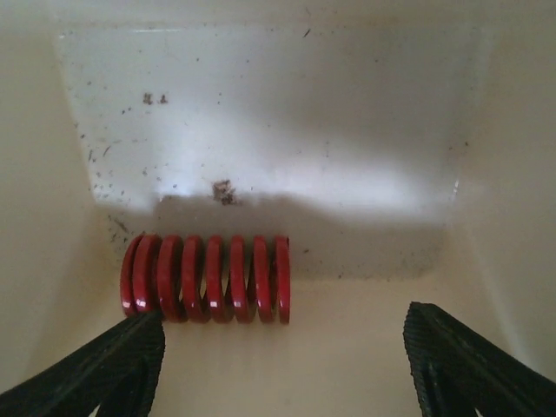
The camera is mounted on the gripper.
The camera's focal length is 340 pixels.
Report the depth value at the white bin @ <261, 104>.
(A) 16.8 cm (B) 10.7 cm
B
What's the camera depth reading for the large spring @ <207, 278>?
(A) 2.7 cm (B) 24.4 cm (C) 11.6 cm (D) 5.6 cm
C
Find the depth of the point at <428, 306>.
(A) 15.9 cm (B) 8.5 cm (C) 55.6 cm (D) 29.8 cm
B
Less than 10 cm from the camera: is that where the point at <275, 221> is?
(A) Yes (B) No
B
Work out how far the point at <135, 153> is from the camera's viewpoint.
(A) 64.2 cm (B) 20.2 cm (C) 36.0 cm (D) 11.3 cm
D
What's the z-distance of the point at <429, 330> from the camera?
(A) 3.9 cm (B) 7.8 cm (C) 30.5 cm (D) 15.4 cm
B
